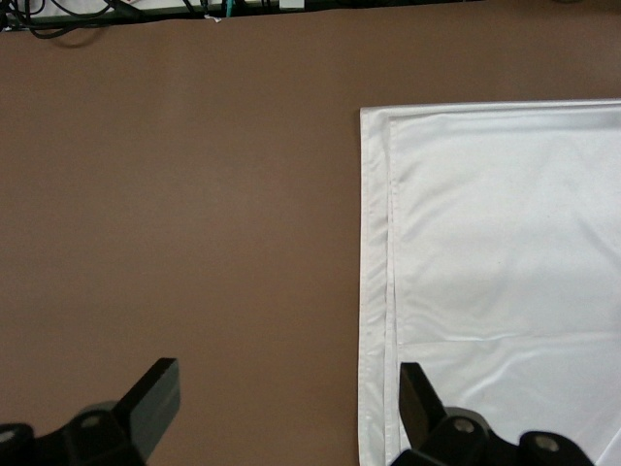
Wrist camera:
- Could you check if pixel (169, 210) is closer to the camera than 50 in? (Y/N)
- Y
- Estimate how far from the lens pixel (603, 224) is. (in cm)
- Close to 56.9 cm.
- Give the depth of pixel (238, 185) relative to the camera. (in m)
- Roughly 0.599 m.
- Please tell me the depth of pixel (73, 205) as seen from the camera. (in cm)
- 61.4 cm.
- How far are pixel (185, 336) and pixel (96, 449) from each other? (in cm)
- It comes to 55.8 cm.
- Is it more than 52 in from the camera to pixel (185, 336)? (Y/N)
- N
